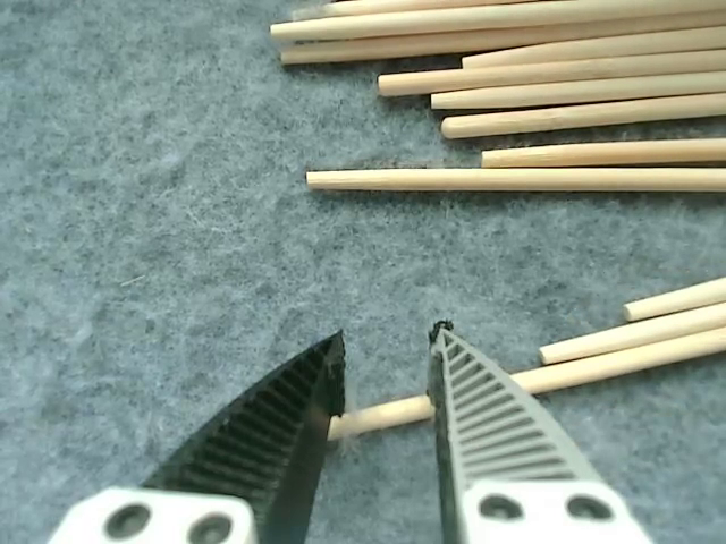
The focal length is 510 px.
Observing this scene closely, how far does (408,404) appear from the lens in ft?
0.422

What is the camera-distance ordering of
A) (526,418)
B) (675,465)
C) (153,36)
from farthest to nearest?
(153,36)
(675,465)
(526,418)

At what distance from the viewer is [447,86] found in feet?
0.443

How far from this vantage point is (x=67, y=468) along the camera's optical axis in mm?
136

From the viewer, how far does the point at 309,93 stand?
5.56 inches

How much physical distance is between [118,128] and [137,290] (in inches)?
1.82

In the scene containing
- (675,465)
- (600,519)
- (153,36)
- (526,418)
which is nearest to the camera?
(600,519)

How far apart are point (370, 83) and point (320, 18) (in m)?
0.022

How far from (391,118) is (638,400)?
96 millimetres

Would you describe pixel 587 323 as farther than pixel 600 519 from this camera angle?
Yes

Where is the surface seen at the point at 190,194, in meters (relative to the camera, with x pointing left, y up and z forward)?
(0.047, 0.021, 0.141)

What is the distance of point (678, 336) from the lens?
126 millimetres

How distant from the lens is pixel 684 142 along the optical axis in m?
0.127

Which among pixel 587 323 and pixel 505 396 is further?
pixel 587 323

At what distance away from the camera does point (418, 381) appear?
132 millimetres

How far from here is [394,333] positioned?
0.438ft

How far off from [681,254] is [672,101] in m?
0.039

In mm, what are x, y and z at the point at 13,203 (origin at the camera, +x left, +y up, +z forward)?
(98, 19, 145)

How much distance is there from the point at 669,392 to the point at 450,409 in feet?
0.208

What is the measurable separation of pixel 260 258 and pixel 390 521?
7.5cm

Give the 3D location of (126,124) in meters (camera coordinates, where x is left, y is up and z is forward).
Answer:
(0.066, 0.041, 0.144)

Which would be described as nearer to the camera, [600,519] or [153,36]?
[600,519]

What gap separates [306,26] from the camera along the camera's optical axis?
0.134 m
